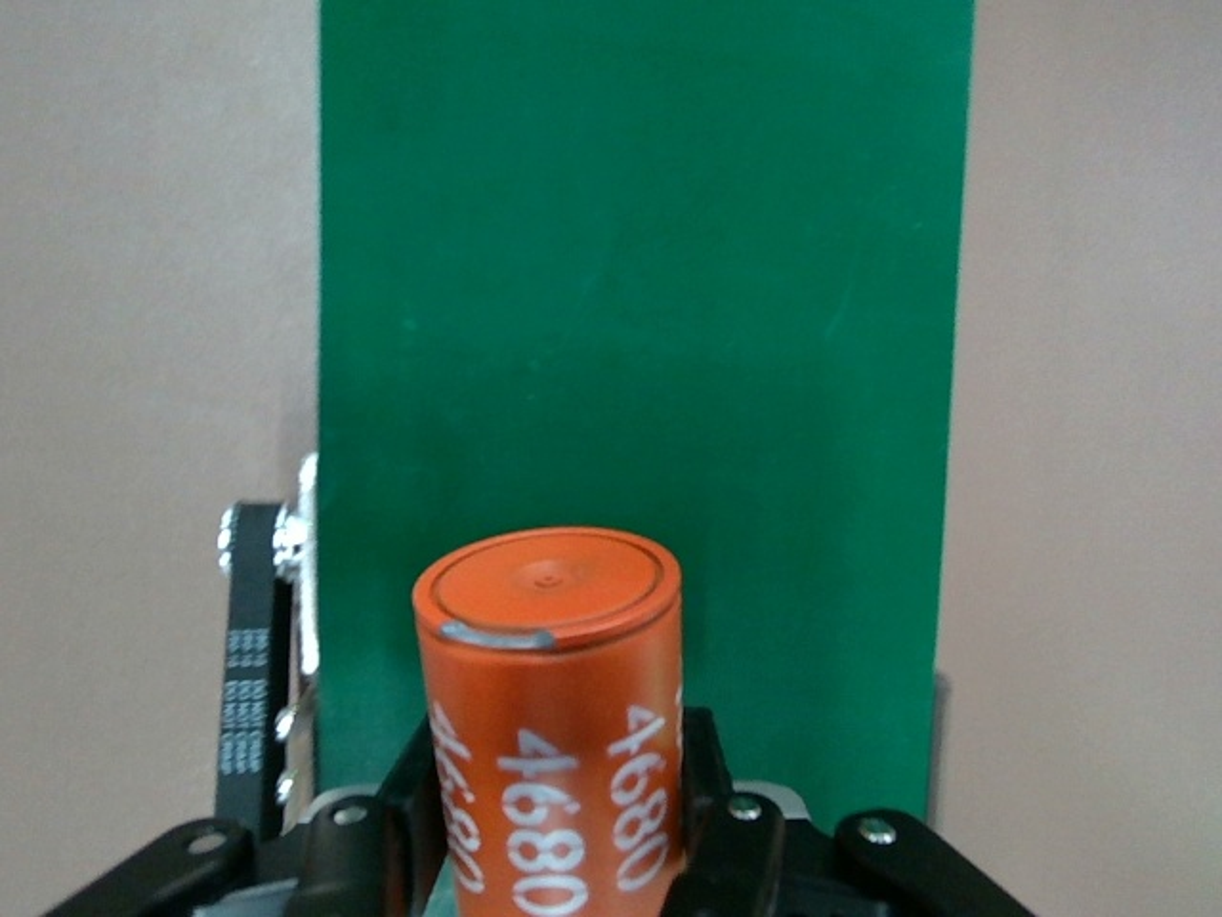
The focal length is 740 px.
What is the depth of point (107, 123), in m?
0.204
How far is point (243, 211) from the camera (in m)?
0.213
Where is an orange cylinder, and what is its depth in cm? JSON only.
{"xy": [545, 625], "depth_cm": 10.9}
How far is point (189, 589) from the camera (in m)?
0.217
